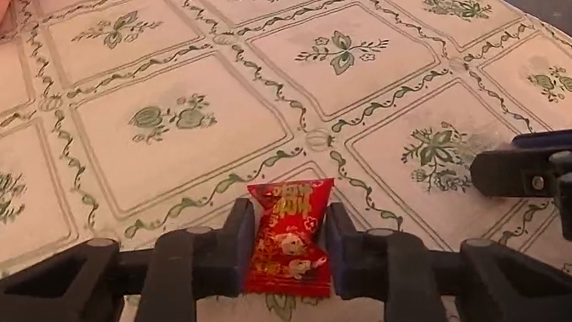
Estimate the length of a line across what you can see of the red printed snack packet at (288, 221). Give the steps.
Real size ~ 3.9 cm
Opposite edges: (287, 294), (290, 181)
Size in the image = sqrt((290 - 287)**2 + (294 - 181)**2) = 113 px
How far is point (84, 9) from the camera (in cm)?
26.7
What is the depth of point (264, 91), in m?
0.219
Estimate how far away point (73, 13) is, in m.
0.263
